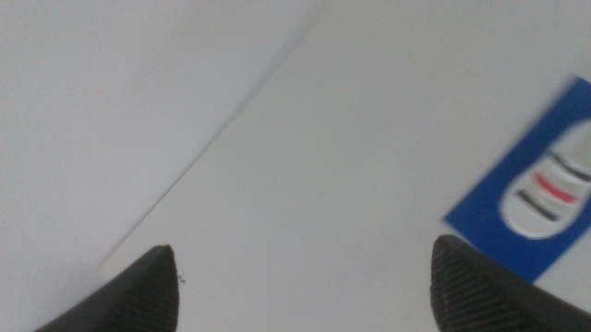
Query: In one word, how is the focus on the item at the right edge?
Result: Blurry
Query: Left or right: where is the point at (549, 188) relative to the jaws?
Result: Right
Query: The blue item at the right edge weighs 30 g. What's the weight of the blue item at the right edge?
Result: 30 g
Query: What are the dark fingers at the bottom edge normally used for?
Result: They are used to grip and hold objects.
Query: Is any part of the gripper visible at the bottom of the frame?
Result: Yes, two dark fingertips.
